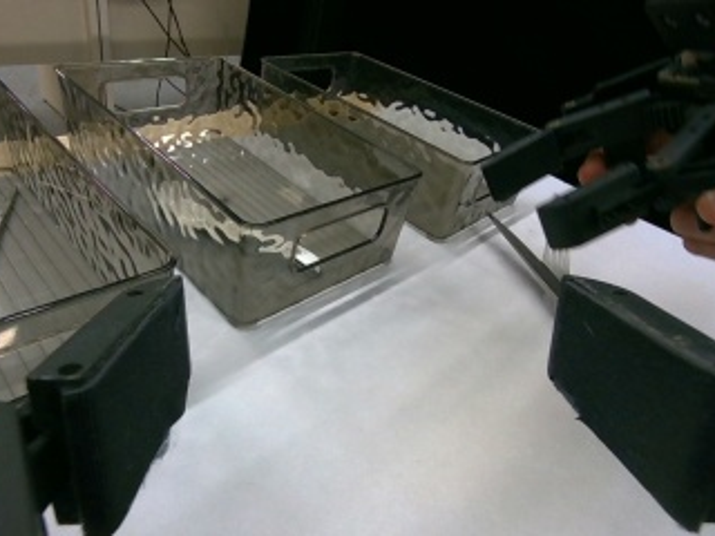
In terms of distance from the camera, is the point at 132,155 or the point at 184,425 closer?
the point at 184,425

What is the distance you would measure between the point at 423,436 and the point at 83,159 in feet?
1.116

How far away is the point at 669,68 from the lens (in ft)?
0.801

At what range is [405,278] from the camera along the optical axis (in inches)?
14.75

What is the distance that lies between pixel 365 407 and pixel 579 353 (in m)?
0.196

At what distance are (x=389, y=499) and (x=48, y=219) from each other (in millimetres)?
292

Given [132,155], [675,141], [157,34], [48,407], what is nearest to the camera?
[48,407]

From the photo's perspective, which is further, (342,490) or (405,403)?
(405,403)

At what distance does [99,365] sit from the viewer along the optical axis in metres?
0.067

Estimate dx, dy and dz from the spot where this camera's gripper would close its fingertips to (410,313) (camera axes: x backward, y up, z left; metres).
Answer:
(-0.229, -0.025, -0.033)

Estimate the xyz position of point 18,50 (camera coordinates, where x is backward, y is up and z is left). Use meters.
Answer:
(-1.214, 0.570, 0.884)

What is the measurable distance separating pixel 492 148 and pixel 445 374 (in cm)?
30.2

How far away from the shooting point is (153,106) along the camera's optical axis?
1.462 ft

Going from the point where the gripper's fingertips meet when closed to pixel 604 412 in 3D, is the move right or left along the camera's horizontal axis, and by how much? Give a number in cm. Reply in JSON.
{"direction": "right", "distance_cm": 3.7}

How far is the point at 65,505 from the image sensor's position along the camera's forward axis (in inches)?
2.66

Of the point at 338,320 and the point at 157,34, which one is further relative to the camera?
the point at 157,34

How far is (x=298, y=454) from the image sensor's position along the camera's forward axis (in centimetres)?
23.8

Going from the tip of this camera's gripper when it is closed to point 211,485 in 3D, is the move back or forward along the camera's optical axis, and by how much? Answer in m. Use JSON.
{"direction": "forward", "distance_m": 0.101}

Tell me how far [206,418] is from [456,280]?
0.733ft

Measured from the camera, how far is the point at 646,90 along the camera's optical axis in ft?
0.817

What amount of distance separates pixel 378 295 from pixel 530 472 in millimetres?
147

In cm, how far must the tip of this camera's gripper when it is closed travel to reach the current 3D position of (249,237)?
15.2

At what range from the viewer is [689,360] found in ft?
0.220

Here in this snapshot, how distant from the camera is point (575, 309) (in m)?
0.088

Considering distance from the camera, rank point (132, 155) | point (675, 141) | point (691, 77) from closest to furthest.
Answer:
point (675, 141)
point (691, 77)
point (132, 155)

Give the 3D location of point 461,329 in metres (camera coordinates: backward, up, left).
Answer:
(-0.342, -0.043, -0.072)

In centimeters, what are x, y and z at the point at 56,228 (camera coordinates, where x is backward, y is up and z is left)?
(-32.5, 2.7, 20.8)
